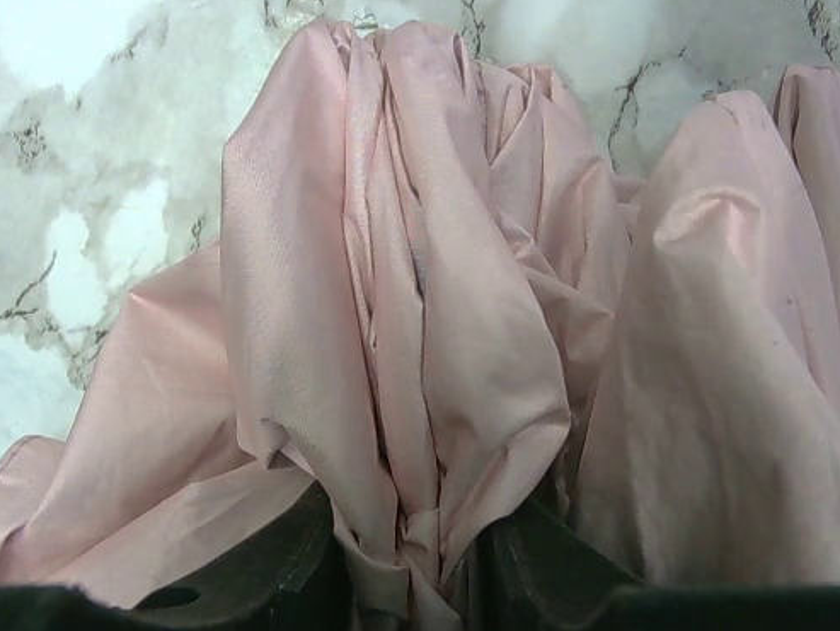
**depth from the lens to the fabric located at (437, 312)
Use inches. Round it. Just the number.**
4

